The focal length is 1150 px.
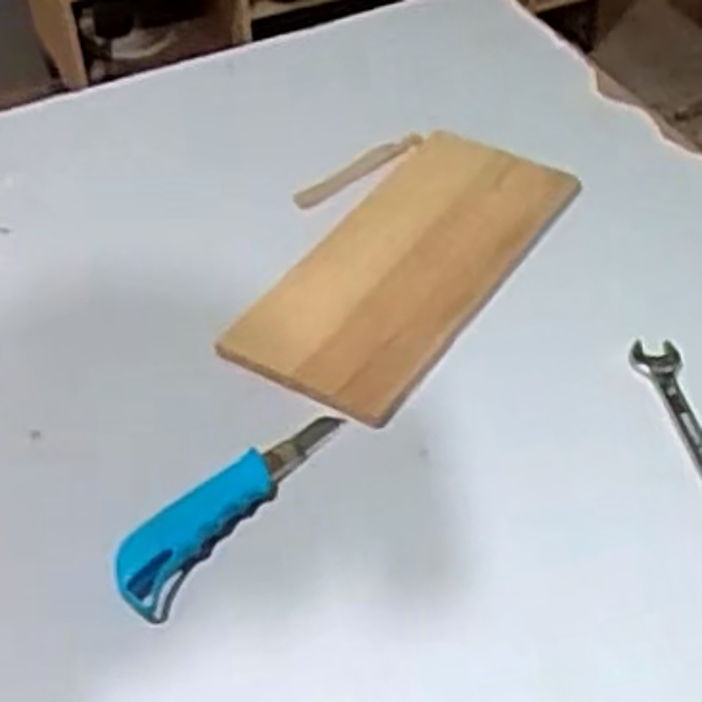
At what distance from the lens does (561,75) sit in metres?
1.009

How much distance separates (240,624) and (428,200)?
0.385 metres

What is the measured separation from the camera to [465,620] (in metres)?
0.649

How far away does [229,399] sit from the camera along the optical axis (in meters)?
0.759

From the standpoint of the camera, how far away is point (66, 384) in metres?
0.784

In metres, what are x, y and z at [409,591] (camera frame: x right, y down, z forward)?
(0.035, 0.142, 0.669)

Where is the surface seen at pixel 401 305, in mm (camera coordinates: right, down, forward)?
(37, -32, 817)

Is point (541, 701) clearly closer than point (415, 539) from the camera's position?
Yes

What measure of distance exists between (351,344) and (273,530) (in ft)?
0.487

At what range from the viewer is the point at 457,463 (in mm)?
731

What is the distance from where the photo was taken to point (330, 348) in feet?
2.557

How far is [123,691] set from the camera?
0.621 meters

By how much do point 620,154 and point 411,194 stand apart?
0.187m

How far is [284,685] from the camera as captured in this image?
0.623 meters

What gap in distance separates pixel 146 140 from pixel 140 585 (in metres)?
0.436

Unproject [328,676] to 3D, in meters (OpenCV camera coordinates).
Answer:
(-0.012, 0.179, 0.626)

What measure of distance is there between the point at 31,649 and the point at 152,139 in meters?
0.465

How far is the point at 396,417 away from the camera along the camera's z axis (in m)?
0.752

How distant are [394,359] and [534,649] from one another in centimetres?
22.9
